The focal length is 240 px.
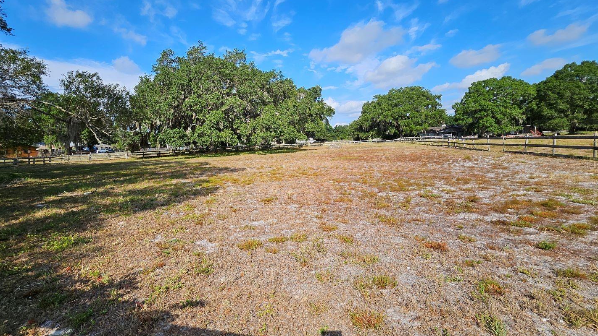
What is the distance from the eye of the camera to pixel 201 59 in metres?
31.4

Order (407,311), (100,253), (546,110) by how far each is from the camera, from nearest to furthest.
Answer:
(407,311) → (100,253) → (546,110)

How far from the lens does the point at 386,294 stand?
301 centimetres

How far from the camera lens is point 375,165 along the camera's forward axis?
15348 millimetres

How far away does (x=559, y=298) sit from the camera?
2.84 m

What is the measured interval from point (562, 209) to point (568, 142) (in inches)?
1142

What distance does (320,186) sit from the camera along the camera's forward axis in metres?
9.66

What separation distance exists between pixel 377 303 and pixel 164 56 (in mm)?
39638

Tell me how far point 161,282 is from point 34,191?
35.9ft

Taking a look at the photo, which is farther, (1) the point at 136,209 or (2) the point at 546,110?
(2) the point at 546,110

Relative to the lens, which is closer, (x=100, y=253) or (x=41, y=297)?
(x=41, y=297)

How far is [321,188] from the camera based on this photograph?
928cm

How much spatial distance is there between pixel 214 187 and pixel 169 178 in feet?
14.0

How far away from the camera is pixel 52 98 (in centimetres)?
1626

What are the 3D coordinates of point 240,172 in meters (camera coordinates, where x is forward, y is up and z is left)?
(14.33, -0.27, 3.67)

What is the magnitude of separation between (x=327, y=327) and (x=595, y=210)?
695 cm

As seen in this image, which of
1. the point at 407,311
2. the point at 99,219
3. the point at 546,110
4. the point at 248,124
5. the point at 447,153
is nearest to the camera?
the point at 407,311

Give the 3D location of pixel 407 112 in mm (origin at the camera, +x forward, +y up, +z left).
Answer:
(68020, 15594, -29673)

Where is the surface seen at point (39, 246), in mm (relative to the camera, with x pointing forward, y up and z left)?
(4263, -1498, 5011)

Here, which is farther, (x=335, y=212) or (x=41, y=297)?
(x=335, y=212)

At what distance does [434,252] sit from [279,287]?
2.63 m

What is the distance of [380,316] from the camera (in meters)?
2.63

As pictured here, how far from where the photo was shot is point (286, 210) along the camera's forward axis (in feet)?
21.8
